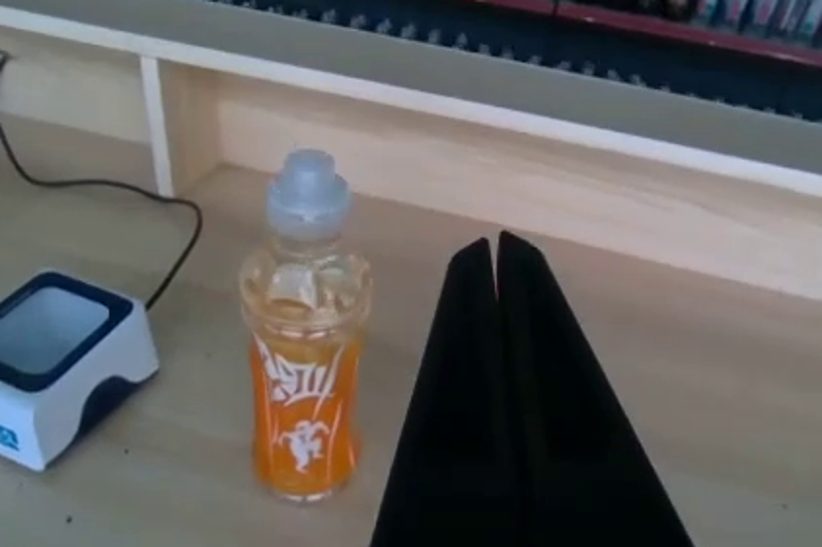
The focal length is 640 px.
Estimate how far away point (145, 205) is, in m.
0.608
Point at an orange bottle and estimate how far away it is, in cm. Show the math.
Position in the image: (302, 357)
Endpoints: (248, 325), (365, 325)
Span in the image = 365 − 248 = 117 px
Actual span ≈ 5.7 cm
Depth = focal length × actual span / span in the image = 640 × 5.7 / 117 = 31.2 cm
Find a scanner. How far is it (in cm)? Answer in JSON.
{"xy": [36, 364], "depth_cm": 38.8}
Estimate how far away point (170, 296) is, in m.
0.514
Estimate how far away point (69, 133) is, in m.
0.707
